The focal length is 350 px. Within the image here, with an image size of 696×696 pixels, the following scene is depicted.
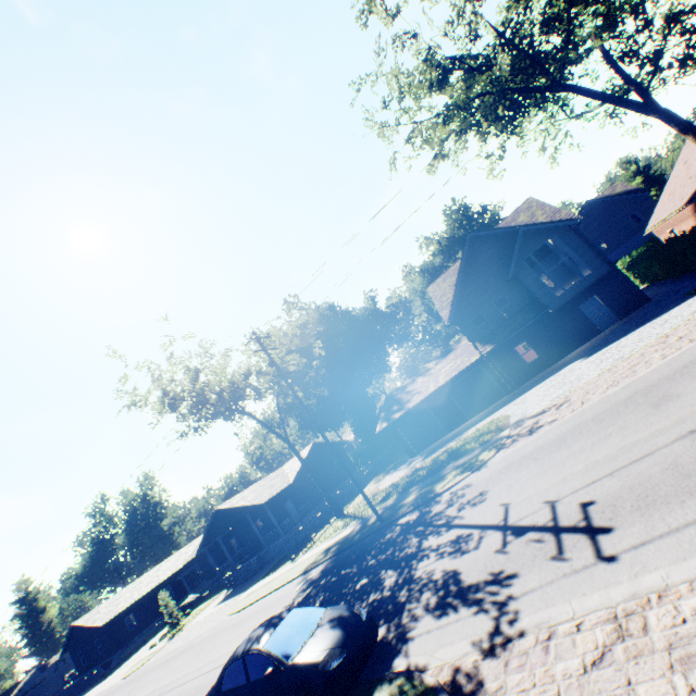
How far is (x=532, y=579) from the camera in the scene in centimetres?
649

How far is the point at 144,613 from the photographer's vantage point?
141 feet

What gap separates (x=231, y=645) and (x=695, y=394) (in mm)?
19988

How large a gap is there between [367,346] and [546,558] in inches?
2175

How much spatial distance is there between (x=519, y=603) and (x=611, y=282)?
23.6 meters

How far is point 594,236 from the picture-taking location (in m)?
48.2

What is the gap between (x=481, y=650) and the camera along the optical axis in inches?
227

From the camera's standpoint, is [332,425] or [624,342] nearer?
[624,342]

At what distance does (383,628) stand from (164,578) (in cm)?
5097

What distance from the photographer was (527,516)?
862 cm

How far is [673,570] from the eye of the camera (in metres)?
4.76

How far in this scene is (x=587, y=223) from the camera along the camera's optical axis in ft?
159

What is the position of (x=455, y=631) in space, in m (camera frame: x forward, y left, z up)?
(6.63, -2.04, -5.40)

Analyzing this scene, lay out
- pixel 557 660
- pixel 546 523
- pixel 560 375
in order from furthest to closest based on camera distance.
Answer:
pixel 560 375
pixel 546 523
pixel 557 660

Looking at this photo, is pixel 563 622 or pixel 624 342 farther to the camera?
pixel 624 342

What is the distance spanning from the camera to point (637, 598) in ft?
15.5

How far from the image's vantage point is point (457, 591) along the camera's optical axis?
777cm

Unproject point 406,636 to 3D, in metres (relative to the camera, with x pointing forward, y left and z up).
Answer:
(7.52, -1.26, -6.24)

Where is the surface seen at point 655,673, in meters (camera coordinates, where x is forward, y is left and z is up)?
(3.80, -3.36, -3.56)

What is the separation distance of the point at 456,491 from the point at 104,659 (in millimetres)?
51428

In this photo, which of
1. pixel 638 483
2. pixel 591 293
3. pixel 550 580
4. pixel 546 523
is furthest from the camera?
pixel 591 293

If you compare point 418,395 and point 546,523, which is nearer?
point 546,523

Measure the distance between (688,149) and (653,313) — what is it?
15.2 meters
